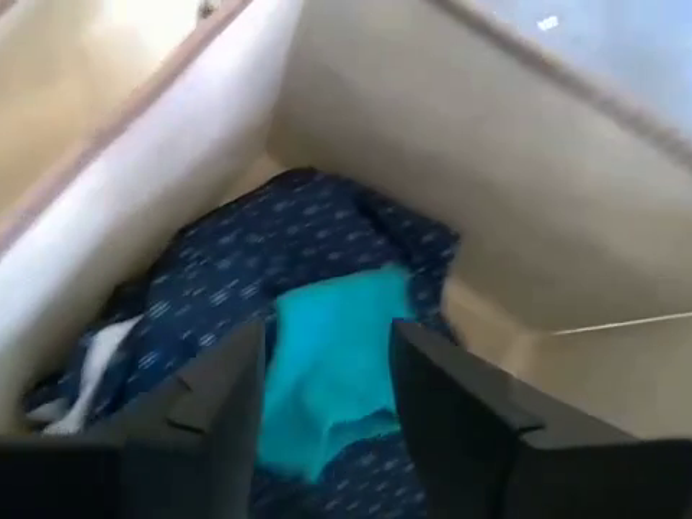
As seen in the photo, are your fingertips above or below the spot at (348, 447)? above
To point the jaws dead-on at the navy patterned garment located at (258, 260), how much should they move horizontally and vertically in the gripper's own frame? left 2.7 cm / down 3.3 cm
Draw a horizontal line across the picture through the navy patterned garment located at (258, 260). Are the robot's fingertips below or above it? below
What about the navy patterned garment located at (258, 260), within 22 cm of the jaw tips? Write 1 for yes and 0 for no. 1
